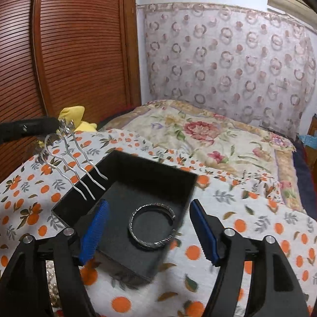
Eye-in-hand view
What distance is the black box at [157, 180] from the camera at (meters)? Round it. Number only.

0.20

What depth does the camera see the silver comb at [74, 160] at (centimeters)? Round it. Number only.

29

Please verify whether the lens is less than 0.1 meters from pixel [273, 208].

No

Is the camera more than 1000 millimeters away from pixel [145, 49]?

Yes

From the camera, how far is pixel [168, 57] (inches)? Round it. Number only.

66

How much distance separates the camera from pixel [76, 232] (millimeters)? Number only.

69

